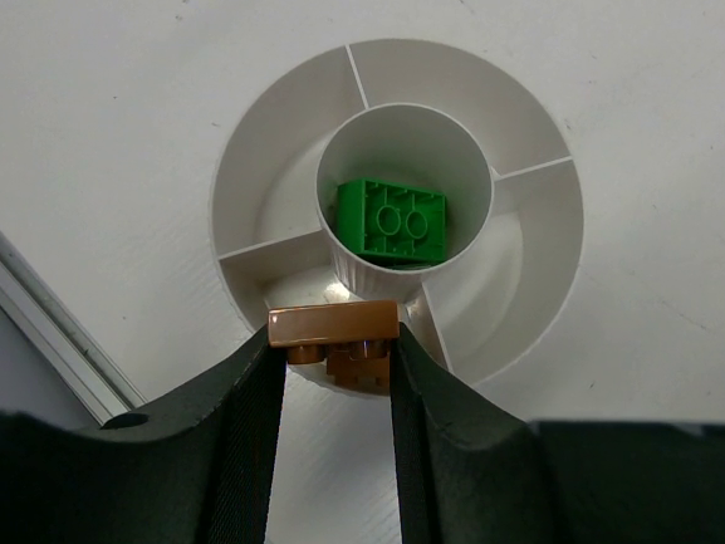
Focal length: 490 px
Q1. The orange brick at column 332, row 323 is how far from the camera (m)?
A1. 0.120

Q2. Point column 512, row 214 is how far from the camera (m)?
A2. 0.262

Q3. Point column 15, row 168 is how far from the camera (m)?
A3. 0.293

Q4. Point column 214, row 397 is how far from the camera (m)?
A4. 0.088

